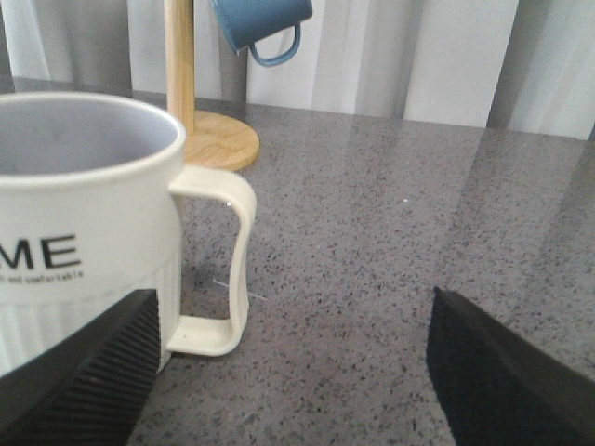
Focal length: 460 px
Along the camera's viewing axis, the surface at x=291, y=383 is 19.0 centimetres out.
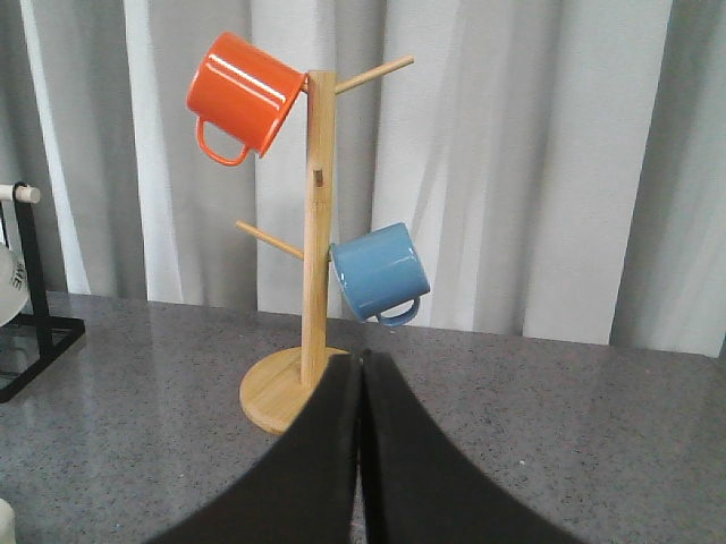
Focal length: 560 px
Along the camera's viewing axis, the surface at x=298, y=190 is 62.7 centimetres out.
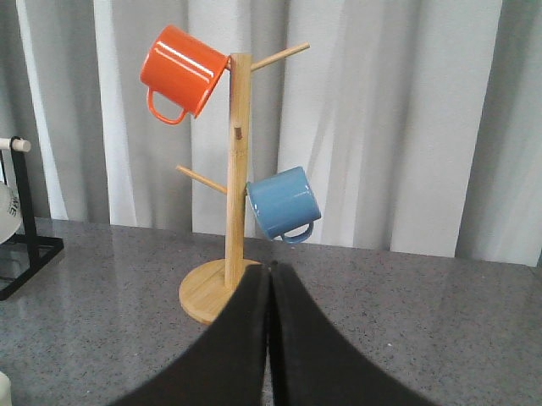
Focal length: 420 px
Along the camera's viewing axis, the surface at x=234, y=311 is 9.0 centimetres out.
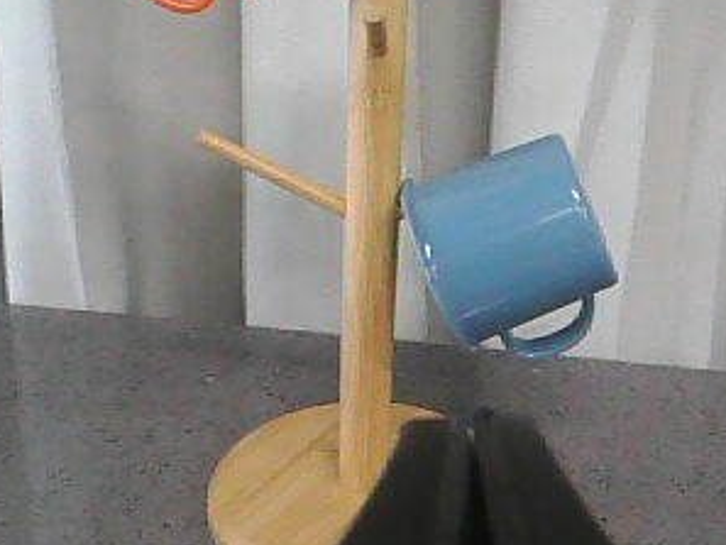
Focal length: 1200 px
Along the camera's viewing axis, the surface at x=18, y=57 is 64.2 centimetres out.
